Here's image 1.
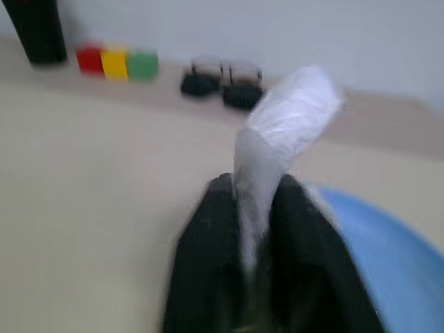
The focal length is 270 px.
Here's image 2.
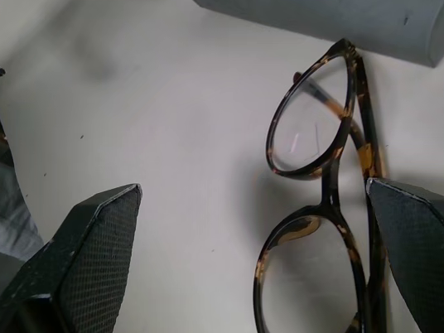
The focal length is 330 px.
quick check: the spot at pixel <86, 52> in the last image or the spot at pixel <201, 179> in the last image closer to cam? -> The spot at pixel <201, 179> in the last image is closer to the camera.
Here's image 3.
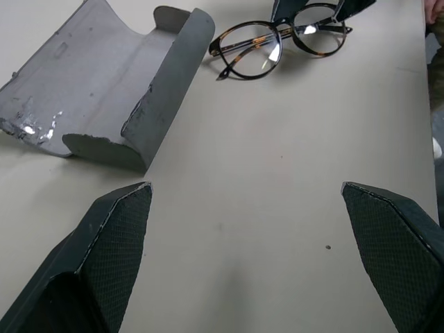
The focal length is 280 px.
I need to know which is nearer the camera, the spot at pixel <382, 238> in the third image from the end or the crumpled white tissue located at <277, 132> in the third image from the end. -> The crumpled white tissue located at <277, 132> in the third image from the end is nearer.
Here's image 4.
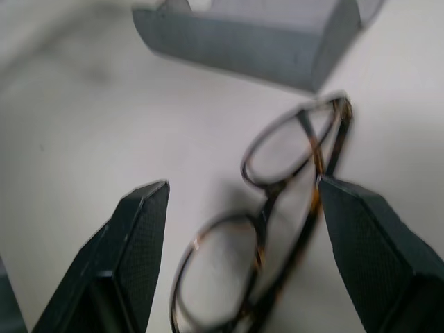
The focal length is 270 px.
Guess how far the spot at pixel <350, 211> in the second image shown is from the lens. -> 12.3 cm.
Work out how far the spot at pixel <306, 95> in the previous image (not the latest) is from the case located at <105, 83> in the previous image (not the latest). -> It's about 17.3 cm.
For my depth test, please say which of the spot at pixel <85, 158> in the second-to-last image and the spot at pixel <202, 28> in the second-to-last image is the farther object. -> The spot at pixel <202, 28> in the second-to-last image is the more distant one.
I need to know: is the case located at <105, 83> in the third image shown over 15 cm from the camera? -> Yes
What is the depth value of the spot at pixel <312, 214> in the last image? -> The depth is 12.2 cm.
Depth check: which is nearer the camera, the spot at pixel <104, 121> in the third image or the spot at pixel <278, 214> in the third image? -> Going with the spot at pixel <278, 214> in the third image.
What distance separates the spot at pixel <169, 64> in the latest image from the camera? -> About 22.4 cm from the camera.
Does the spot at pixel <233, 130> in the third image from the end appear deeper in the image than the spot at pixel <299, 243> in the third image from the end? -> Yes
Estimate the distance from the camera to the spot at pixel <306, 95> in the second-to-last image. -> It's roughly 21.6 cm from the lens.
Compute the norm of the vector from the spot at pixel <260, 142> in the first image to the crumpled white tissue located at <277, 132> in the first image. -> approx 0.6 cm
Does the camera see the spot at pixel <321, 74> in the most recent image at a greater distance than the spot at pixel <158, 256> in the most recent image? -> Yes
